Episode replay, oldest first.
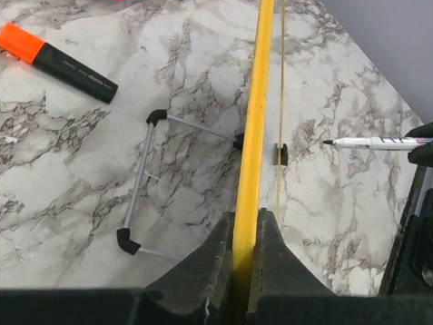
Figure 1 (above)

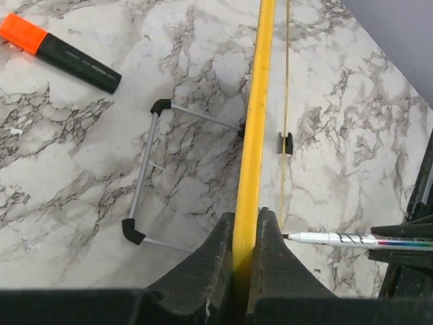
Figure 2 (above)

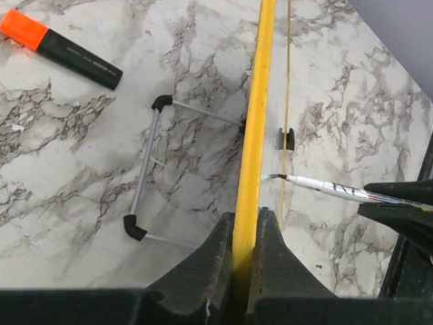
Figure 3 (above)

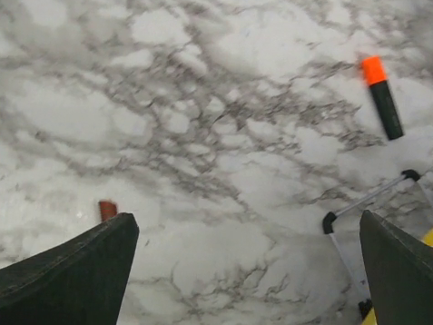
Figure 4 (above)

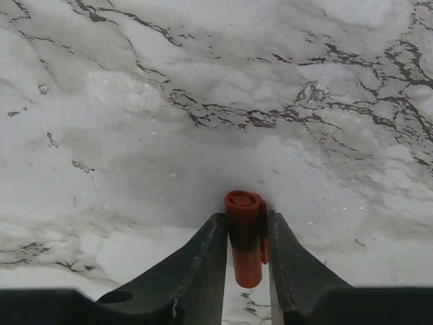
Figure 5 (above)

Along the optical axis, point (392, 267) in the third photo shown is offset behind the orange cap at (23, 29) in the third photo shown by 13.1cm.
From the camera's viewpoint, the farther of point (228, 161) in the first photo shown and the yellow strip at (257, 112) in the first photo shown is point (228, 161) in the first photo shown.
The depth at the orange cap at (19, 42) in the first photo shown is 36.7cm.
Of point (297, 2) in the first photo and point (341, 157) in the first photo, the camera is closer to point (341, 157) in the first photo.
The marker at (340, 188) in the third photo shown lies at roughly 29.4cm from the camera.
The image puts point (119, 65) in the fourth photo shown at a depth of 38.4cm.
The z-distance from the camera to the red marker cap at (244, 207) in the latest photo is 13.7cm.
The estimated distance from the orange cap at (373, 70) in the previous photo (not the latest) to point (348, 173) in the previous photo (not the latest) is 13.4cm.
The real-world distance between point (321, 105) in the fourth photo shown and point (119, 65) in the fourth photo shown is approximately 22.2cm.
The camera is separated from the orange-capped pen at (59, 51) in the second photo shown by 37.5cm.
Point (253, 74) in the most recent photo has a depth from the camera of 12.3cm.
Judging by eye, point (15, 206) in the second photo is 31.9cm from the camera.
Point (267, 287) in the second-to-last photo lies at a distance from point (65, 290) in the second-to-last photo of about 31.3cm.
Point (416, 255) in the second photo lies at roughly 25.0cm from the camera.
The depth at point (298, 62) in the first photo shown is 62.2cm.
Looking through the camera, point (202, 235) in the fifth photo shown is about 11.8cm away.
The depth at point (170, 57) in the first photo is 47.7cm.
